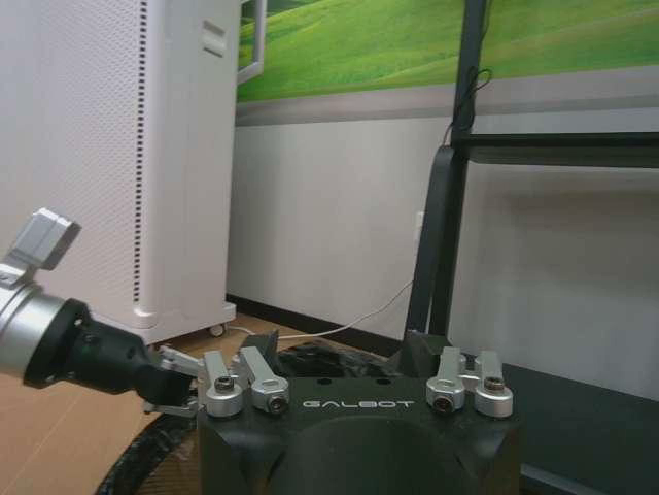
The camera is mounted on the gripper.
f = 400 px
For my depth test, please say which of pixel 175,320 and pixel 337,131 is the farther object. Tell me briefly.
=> From the camera's viewpoint, the farther of pixel 175,320 and pixel 337,131 is pixel 337,131.
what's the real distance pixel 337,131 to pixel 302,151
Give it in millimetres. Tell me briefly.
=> The 3D distance between pixel 337,131 and pixel 302,151 comes to 141 mm.
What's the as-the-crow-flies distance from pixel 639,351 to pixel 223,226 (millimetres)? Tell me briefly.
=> The distance separating pixel 639,351 and pixel 223,226 is roughly 1055 mm.
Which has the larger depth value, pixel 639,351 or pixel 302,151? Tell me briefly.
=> Of the two, pixel 639,351 and pixel 302,151, the farther is pixel 302,151.
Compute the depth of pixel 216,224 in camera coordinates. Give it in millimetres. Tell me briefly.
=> Measured from the camera, pixel 216,224 is 1142 mm away.
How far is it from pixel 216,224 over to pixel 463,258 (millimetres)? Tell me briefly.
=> The 3D distance between pixel 216,224 and pixel 463,258 comes to 682 mm.
